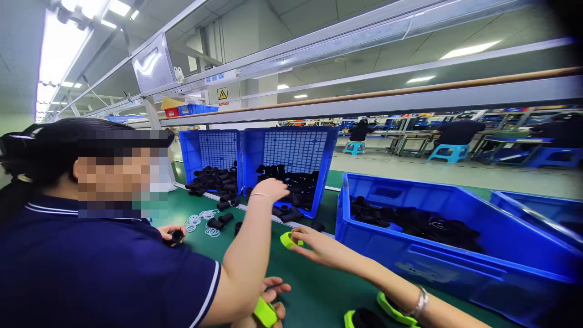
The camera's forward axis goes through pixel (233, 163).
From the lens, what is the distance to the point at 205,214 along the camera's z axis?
0.639 meters

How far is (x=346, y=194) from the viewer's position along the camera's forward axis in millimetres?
525

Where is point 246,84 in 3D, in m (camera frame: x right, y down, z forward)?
(0.175, -1.424, 1.955)

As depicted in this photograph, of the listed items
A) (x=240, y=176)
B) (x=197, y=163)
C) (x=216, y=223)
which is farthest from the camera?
(x=197, y=163)

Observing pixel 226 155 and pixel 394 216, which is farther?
pixel 226 155

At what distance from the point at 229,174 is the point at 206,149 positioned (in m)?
0.286

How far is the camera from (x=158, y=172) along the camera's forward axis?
0.833 meters

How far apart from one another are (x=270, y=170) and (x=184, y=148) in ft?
1.688

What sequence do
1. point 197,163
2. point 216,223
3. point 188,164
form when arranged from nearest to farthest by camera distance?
point 216,223, point 188,164, point 197,163

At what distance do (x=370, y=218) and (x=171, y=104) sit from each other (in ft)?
3.817

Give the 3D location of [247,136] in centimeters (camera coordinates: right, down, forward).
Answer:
(6.8, -17.0, 68.9)

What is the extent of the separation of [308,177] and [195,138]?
709 millimetres

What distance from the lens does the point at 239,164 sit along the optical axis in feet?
2.434

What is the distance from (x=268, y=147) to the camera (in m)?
0.784

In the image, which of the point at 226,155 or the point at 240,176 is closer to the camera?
the point at 240,176

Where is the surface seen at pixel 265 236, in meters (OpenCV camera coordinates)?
(0.068, 0.201, 0.298)

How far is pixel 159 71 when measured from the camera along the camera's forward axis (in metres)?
0.619

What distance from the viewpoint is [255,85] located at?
74.89 inches

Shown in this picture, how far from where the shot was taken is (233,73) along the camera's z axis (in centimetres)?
63.9

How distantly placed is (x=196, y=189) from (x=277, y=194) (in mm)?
561

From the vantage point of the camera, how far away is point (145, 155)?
1.177 ft

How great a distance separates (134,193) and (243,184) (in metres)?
0.517
